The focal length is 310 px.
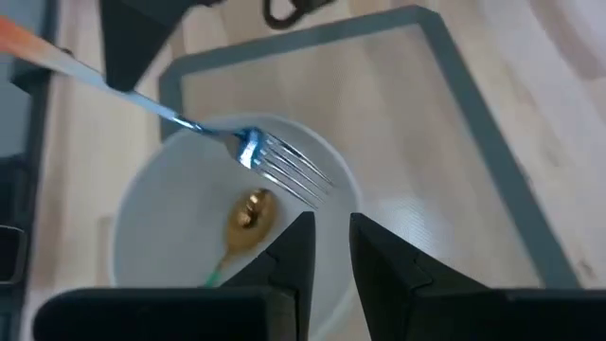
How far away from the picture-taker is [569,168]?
24.6cm

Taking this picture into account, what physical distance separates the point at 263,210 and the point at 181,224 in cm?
6.8

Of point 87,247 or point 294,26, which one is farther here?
point 294,26

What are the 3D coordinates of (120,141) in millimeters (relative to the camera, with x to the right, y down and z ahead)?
(-170, -28, 284)

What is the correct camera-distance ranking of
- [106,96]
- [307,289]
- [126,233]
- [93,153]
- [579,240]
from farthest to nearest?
[106,96], [93,153], [579,240], [126,233], [307,289]

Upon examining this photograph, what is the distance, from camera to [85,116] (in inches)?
11.69

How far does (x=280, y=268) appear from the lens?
0.065 meters

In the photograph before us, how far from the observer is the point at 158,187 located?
22.0 centimetres

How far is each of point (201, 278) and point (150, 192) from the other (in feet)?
0.247

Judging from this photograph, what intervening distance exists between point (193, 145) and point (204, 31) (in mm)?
167

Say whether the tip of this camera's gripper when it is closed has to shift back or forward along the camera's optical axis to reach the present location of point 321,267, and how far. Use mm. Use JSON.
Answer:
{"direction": "forward", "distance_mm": 122}

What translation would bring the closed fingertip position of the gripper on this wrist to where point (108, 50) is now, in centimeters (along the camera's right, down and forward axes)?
(-9.7, -7.2, 2.5)

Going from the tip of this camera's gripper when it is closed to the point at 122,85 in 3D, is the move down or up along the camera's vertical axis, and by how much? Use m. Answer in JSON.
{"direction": "up", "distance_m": 0.059}

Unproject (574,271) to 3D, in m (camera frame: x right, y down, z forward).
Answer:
(0.195, 0.071, 0.219)

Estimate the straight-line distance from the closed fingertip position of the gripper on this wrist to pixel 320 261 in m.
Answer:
0.133

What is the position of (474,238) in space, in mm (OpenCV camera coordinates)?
(130, 50, 232)

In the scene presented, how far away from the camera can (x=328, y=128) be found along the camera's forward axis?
0.274m

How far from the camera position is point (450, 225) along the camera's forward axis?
0.775ft

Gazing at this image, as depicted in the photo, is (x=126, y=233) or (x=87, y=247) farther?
(x=87, y=247)

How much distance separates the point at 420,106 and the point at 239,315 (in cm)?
27.6

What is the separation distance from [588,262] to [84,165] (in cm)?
41.6

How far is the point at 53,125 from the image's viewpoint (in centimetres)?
29.6

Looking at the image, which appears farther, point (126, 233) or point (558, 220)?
point (558, 220)

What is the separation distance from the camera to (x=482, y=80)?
0.280m

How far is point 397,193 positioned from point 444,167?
0.047m

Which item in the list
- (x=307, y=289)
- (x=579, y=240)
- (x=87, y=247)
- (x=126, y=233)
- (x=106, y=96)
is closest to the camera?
(x=307, y=289)

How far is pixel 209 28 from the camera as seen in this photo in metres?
0.326
